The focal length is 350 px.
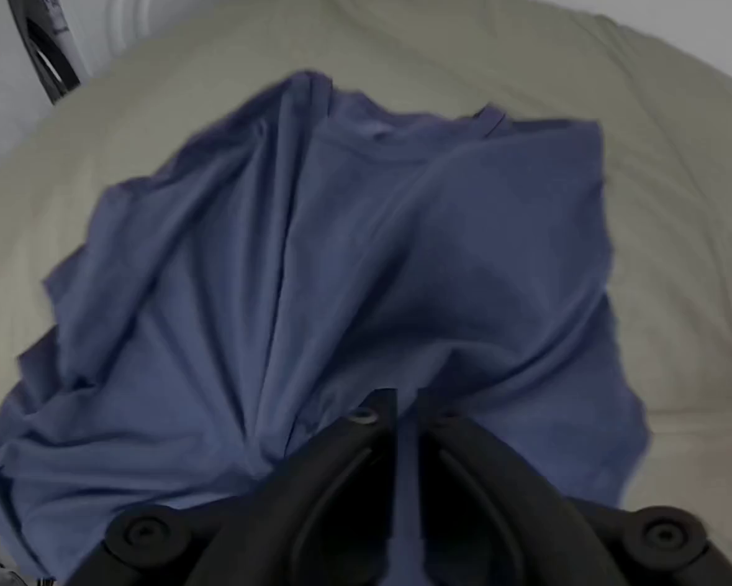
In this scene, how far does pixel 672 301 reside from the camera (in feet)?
0.63

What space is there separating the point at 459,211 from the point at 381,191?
61mm

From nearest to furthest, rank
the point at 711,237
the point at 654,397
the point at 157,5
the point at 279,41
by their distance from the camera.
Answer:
the point at 654,397, the point at 711,237, the point at 279,41, the point at 157,5

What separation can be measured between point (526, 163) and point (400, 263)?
11.9 centimetres

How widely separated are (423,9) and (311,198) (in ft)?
1.52

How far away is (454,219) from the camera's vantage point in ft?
0.67

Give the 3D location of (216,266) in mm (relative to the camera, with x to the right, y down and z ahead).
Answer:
(-102, -15, 228)

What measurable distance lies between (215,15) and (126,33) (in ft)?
0.84

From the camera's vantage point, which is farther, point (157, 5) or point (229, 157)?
point (157, 5)

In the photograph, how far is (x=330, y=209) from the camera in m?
0.24

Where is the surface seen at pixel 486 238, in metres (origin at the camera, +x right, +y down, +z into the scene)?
(0.071, -0.032, 0.199)

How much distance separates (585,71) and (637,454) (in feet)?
1.54

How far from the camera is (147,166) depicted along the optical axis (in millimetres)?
281

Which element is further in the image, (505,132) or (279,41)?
(279,41)

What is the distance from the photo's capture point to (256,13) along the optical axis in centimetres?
45.2

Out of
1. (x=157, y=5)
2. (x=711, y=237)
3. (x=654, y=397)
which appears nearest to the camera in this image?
(x=654, y=397)

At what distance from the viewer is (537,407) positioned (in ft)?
0.54

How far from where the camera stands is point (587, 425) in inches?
6.25

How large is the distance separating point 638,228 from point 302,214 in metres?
0.26

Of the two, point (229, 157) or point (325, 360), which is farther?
point (229, 157)

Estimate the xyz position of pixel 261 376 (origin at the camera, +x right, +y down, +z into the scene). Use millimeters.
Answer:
(-60, 48, 194)

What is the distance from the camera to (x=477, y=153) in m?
0.22

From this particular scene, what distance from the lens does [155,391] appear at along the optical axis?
192mm
